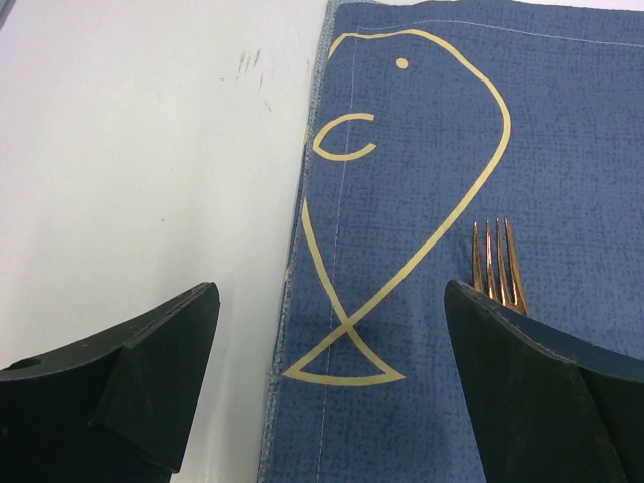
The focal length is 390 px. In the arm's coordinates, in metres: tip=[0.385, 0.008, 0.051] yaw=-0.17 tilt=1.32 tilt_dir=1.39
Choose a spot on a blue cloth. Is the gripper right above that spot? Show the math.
Blue cloth: at (565, 67)
Where the gripper would land: (329, 313)
Offset right in the picture ≈ 0.141 m
Offset up in the picture ≈ 0.147 m
Picture right, in the arm's axes = (cos(yaw), sin(yaw)) = (cos(-0.17), sin(-0.17)) = (0.986, -0.169)
Picture up, in the arm's axes = (-sin(yaw), cos(yaw)) = (0.169, 0.986)
Move = offset right * picture right + offset up * picture up = 0.141 * (0.986, -0.169) + 0.147 * (0.169, 0.986) = (0.164, 0.121) m
New position = tip + move = (0.385, 0.008) + (0.164, 0.121) = (0.549, 0.129) m
Distance to move = sqrt(0.164^2 + 0.121^2) = 0.204 m
Lined up (within 0.02 m)? 0.204 >= 0.02, so no
